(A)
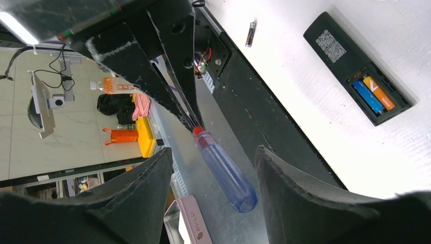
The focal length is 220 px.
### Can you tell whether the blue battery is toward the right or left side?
right

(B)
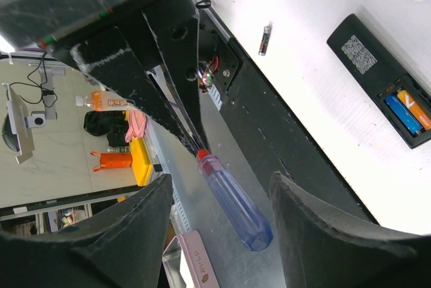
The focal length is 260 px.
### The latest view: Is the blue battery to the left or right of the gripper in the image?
right

